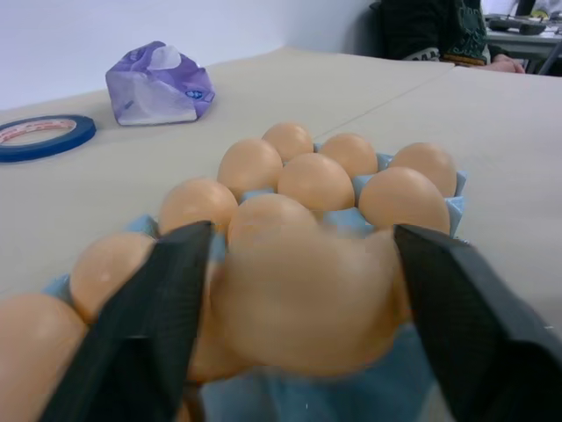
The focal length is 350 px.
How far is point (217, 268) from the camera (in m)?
0.093
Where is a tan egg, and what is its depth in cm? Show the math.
Position in the image: (428, 158)
Endpoints: (401, 149), (456, 179)
Apparent size = √((456 - 401)² + (179 - 149)²) = 63 px
True size ≈ 3.7 cm
Depth = focal length × true size / apparent size = 350 × 3.7 / 63 = 20.6 cm
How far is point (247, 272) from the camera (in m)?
0.087
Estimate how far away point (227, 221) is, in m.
0.166
